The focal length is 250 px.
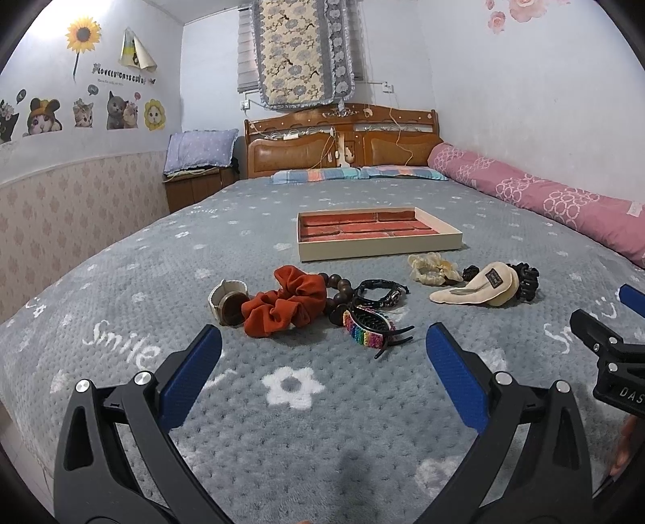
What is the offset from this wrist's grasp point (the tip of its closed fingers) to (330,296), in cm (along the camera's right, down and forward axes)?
(1.2, 1.9, 20.7)

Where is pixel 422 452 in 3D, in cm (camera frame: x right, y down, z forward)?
(6.9, 13.5, 12.2)

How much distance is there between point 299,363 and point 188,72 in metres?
2.91

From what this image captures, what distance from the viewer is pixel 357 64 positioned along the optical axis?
1790mm

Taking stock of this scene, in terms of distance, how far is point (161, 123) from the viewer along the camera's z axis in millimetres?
1673

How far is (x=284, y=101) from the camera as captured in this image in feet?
6.15

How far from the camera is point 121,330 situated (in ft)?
0.77

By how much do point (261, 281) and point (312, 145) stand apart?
6.173 feet

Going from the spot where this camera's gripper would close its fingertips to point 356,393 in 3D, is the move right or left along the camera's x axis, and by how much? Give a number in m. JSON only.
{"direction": "right", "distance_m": 0.029}

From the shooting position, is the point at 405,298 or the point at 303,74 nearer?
the point at 405,298

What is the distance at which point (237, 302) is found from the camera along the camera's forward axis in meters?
0.28

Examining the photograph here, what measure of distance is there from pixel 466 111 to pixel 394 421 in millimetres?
2087

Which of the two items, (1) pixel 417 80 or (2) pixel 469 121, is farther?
(1) pixel 417 80

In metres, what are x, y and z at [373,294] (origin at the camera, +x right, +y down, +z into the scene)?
(0.071, 0.051, 0.337)

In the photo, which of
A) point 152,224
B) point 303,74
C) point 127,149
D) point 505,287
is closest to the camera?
point 505,287

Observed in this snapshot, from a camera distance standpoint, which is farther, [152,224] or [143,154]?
[143,154]

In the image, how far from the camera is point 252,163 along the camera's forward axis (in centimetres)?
202.7

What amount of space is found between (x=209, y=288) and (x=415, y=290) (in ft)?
1.02

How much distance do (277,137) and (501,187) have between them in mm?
1824

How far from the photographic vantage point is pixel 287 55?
170.5 centimetres

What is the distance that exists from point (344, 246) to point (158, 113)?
2.30m

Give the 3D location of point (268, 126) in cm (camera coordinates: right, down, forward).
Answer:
(-49.2, -119.2, 202.1)

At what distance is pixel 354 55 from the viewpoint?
175.0 centimetres

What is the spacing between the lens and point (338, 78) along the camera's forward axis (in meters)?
1.75

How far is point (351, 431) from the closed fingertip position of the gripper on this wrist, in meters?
0.10

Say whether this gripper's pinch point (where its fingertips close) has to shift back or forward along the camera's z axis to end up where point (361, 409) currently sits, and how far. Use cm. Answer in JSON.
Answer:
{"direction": "forward", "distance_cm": 3.6}

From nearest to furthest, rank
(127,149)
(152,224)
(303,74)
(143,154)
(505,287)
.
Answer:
(505,287) < (152,224) < (127,149) < (143,154) < (303,74)
